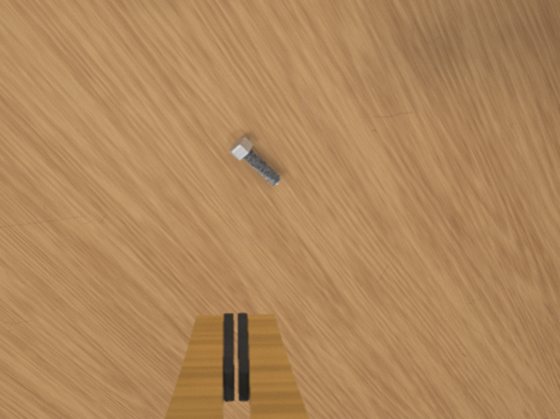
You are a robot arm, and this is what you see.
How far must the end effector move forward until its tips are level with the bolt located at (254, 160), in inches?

around 4.3 in

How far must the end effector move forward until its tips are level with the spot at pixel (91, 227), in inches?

around 4.6 in

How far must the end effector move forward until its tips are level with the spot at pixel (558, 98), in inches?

around 4.4 in

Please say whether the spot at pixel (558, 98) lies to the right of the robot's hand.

yes

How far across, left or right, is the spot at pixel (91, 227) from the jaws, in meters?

0.075 m left

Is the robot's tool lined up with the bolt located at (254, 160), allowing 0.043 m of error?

yes

